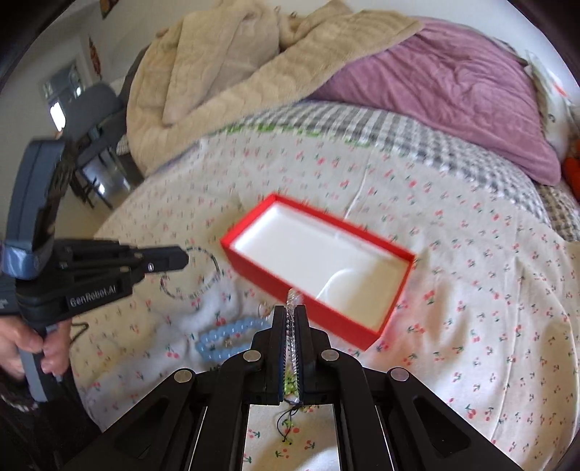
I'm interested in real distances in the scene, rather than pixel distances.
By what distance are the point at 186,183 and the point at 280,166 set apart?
196 millimetres

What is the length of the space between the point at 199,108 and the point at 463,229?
676 mm

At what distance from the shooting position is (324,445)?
0.136 metres

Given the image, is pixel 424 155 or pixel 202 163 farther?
pixel 202 163

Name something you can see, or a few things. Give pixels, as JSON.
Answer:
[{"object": "dark-beaded bracelet", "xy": [191, 273]}]

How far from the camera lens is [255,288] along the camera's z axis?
251 millimetres

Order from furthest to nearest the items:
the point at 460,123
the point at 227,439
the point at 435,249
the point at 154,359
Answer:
the point at 460,123
the point at 435,249
the point at 154,359
the point at 227,439

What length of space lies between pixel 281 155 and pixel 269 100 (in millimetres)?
236

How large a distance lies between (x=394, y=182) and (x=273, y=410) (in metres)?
0.343

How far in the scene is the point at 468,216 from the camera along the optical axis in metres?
0.261

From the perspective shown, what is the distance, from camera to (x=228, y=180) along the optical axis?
35.3 centimetres

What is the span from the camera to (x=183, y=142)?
48.7 centimetres

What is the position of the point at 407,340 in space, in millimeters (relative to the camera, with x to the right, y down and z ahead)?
(118, 86, 191)

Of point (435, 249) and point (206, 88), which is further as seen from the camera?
point (206, 88)

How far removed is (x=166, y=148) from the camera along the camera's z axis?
1.661ft

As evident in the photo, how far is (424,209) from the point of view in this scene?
11.36 inches

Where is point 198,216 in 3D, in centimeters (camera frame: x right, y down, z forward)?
(-14.5, -6.0, 32.8)

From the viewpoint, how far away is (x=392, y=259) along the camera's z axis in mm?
207
